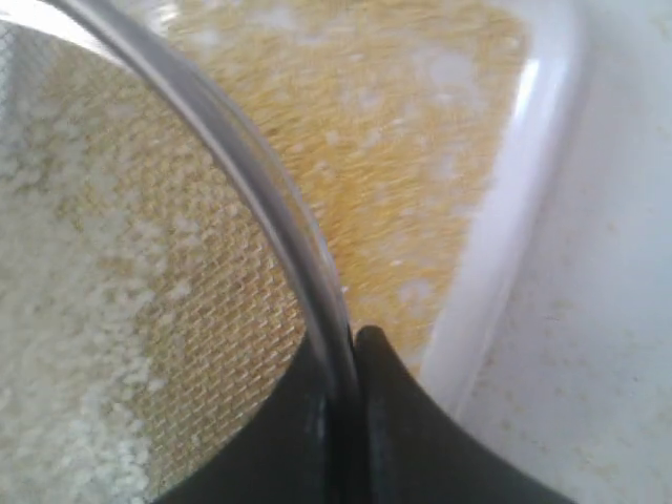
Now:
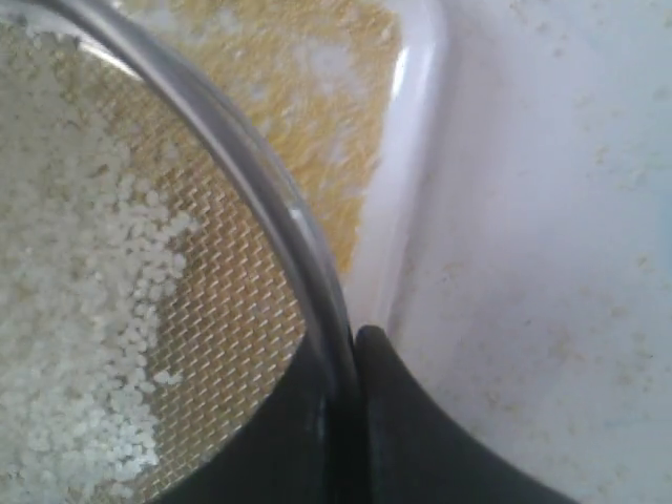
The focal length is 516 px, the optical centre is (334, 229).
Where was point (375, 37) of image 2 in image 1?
[502, 46]
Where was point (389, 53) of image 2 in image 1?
[515, 64]
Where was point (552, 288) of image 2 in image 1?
out of view
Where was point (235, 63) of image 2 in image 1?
[350, 67]
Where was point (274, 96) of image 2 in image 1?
[387, 103]
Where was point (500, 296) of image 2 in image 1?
[613, 338]
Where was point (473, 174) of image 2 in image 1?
[596, 202]
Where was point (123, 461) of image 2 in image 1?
hidden
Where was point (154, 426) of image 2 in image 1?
hidden
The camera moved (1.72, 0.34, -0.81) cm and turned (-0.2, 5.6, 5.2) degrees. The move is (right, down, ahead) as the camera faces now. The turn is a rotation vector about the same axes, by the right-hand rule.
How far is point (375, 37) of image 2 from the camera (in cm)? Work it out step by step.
Match in image 1: (502, 46)
Lens distortion: small
Without the rotation = (502, 46) rotated by (0.2, -5.6, -5.2) degrees = (431, 37)
Shift in x = 431 - 375 = 56 px
Pixels from centre = 431 - 334 = 97 px
Depth = (focal length · move right - pixels from centre · move ahead) / shift = (516 · 1.72 - 97 · (-0.81)) / 56 = (887.52 - (-78.57)) / 56 = 966.09 / 56 = 17.3 cm
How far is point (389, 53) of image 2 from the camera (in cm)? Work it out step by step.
Match in image 1: (515, 64)
Lens distortion: small
Without the rotation = (515, 64) rotated by (0.2, -5.6, -5.2) degrees = (445, 53)
Shift in x = 445 - 389 = 56 px
Pixels from centre = 445 - 334 = 111 px
Depth = (focal length · move right - pixels from centre · move ahead) / shift = (516 · 1.72 - 111 · (-0.81)) / 56 = (887.52 - (-89.91)) / 56 = 977.43 / 56 = 17.5 cm
